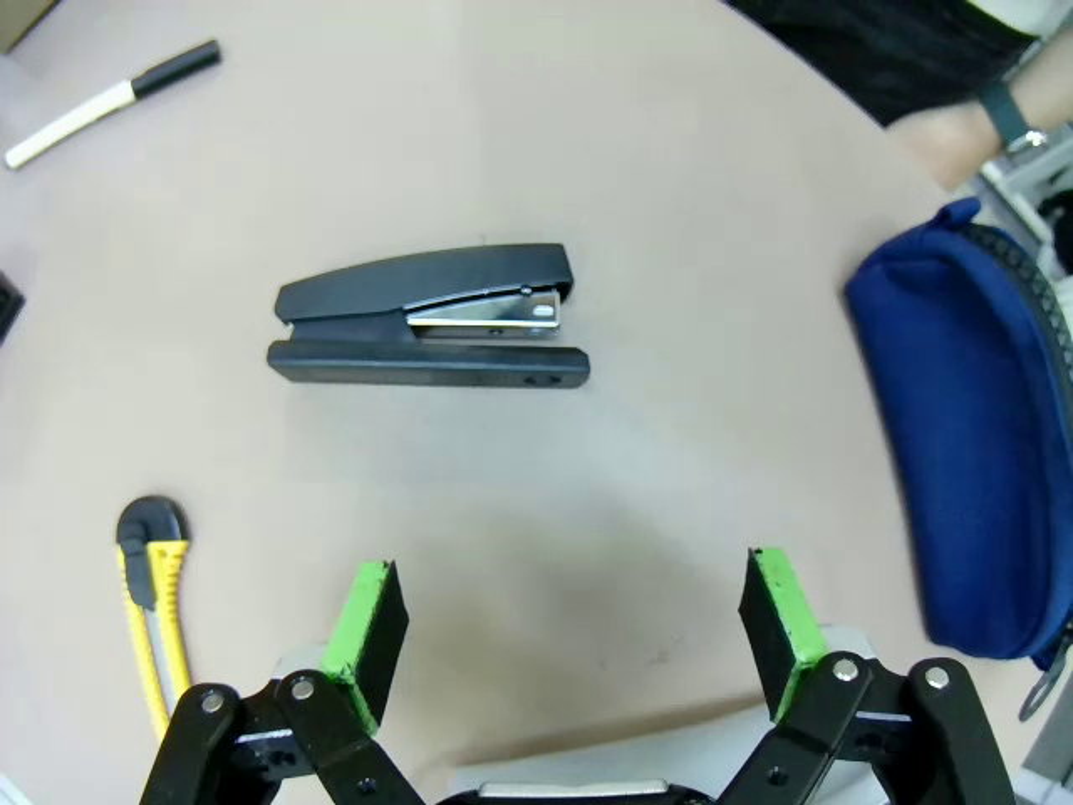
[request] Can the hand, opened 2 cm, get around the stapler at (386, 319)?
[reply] nope
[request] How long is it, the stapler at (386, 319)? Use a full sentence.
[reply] The longest visible dimension of the stapler at (386, 319) is 10.8 cm.
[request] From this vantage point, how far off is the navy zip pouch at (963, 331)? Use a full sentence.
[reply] The camera sees the navy zip pouch at (963, 331) at a depth of 22.2 cm.
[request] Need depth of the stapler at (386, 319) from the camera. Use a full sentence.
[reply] The depth of the stapler at (386, 319) is 22.1 cm.
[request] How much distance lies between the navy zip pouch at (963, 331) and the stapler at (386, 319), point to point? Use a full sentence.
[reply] A straight line from the navy zip pouch at (963, 331) to the stapler at (386, 319) would be 24.4 cm long.
